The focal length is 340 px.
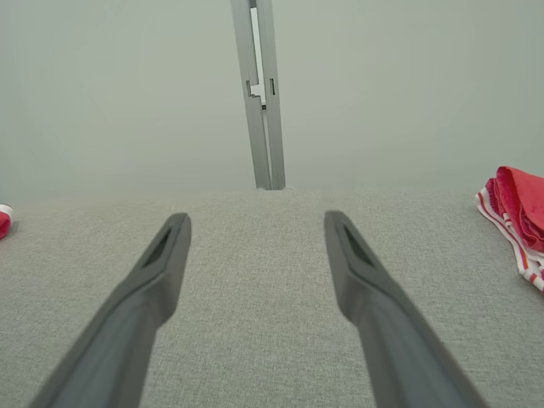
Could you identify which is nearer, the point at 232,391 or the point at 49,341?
the point at 232,391

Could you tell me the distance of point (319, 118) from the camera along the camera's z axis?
2.504 ft

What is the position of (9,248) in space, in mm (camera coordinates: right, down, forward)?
(-362, 63, 436)

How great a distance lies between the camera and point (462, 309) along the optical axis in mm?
283

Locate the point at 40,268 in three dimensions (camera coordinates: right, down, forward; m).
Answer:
(-0.277, 0.078, 0.382)

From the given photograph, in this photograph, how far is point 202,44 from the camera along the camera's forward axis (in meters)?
0.729

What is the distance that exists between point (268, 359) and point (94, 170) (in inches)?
34.48

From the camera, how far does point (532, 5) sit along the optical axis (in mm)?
609

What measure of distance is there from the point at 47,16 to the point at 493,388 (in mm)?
1028

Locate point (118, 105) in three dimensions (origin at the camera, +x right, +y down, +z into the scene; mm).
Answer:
(-391, -250, 827)

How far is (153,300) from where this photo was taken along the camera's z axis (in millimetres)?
79

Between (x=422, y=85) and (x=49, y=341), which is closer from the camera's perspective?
(x=49, y=341)

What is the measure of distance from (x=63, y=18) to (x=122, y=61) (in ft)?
0.558

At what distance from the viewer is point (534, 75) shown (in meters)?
0.661

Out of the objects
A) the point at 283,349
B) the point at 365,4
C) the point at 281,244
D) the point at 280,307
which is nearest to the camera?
the point at 283,349

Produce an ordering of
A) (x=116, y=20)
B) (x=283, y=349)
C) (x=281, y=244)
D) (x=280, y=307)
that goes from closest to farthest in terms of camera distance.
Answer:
1. (x=283, y=349)
2. (x=280, y=307)
3. (x=281, y=244)
4. (x=116, y=20)

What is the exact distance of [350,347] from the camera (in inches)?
10.20

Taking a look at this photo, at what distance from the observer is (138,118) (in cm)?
83.7

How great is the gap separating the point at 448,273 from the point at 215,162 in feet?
2.097

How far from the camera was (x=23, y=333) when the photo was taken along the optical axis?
11.65 inches

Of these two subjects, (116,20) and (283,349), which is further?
(116,20)

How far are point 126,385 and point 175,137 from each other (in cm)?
83.6

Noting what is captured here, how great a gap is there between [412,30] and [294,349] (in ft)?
2.118
